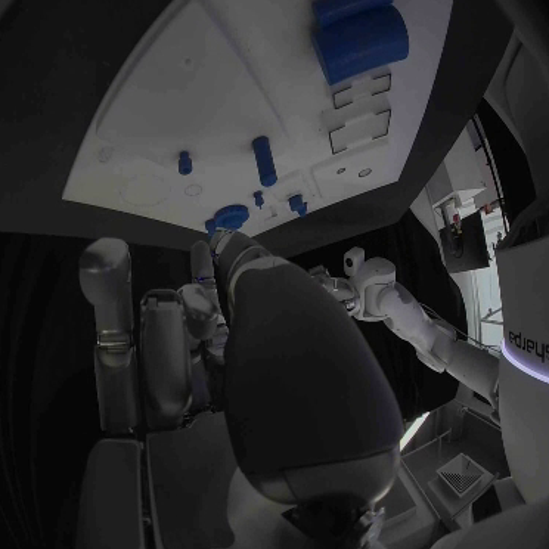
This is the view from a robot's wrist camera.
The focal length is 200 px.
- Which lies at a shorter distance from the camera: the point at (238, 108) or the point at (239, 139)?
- the point at (238, 108)
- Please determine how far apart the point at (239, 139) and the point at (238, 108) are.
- around 3.3 cm
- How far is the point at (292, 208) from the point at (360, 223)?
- around 38.8 cm
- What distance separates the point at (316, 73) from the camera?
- around 13.1 cm
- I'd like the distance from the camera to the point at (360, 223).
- around 61.6 cm
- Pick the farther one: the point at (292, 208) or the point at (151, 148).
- the point at (292, 208)
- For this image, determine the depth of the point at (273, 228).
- around 46.9 cm
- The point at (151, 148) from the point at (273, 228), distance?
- around 35.0 cm
